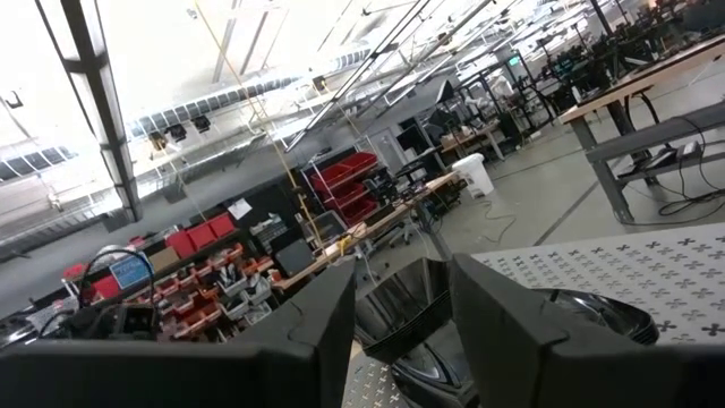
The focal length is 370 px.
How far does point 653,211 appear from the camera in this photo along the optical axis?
7.647 ft

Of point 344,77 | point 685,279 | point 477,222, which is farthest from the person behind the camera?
point 344,77

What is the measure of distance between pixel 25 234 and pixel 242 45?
329.1cm

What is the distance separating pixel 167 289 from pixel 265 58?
11.081 feet

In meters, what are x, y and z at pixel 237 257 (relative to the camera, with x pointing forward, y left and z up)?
(2.372, 0.822, -0.330)

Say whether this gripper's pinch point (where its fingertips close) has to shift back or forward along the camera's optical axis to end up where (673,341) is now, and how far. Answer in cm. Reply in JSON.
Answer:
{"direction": "forward", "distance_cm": 3.6}

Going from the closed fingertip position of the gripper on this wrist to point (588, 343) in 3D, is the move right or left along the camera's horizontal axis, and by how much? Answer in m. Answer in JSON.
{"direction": "right", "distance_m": 0.025}

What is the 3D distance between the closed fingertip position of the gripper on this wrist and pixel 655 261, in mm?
171

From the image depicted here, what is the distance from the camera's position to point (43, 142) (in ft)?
11.394

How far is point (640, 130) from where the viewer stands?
7.078 ft

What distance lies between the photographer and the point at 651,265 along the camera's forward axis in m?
0.195

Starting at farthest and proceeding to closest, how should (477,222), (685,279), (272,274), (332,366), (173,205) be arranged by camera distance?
(173,205) > (477,222) > (272,274) > (685,279) > (332,366)

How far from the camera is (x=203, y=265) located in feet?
7.500

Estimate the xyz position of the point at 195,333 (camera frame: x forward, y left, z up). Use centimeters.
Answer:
(218.8, 101.4, -76.1)

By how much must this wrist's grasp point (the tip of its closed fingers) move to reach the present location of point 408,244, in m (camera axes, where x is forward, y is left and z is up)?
(4.818, -0.579, -0.482)

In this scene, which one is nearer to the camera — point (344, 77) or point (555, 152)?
point (555, 152)

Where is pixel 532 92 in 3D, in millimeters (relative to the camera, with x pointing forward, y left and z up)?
(5954, -2750, 1867)

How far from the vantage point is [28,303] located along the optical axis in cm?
429.0

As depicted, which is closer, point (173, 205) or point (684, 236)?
point (684, 236)

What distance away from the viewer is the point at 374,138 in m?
5.774

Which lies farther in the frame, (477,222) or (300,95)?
(300,95)

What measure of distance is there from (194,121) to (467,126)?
13.376 feet

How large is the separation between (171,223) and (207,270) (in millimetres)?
3057

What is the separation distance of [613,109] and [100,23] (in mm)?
3212

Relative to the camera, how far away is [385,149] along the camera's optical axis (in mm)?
5783

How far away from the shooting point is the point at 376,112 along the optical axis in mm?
5808

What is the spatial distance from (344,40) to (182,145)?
268.5 centimetres
